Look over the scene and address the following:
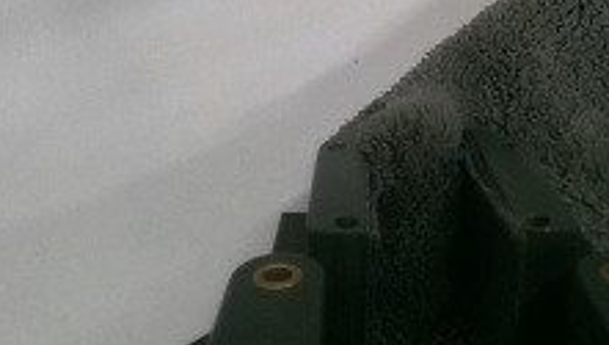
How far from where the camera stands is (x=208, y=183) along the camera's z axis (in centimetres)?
11.2

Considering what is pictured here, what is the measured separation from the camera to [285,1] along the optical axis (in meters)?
0.128

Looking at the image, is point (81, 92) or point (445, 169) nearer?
point (445, 169)

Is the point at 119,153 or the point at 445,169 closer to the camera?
the point at 445,169

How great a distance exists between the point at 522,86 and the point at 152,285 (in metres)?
0.071

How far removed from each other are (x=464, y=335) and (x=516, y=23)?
0.054 meters

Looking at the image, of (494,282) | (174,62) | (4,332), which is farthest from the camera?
(174,62)

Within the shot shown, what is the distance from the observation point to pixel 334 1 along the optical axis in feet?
0.426

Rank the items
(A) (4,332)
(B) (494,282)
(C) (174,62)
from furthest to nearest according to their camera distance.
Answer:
(C) (174,62) → (A) (4,332) → (B) (494,282)

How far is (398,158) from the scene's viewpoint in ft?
0.292

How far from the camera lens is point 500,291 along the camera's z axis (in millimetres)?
75

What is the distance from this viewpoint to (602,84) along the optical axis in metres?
0.102

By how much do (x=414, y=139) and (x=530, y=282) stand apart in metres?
0.029

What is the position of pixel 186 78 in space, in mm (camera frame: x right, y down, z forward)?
(-23, -18, 118)

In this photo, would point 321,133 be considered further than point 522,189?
Yes

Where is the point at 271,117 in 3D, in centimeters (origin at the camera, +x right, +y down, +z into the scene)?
(-0.6, -1.1, 11.8)

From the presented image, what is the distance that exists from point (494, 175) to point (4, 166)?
8.1cm

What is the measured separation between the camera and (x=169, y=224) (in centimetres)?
10.8

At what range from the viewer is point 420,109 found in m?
0.092

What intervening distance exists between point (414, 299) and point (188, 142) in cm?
5.2

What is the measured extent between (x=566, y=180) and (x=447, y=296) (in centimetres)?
3.0

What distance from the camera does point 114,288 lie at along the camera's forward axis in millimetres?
103

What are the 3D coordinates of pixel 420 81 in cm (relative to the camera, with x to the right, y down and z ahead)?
(2.0, -1.5, 10.0)
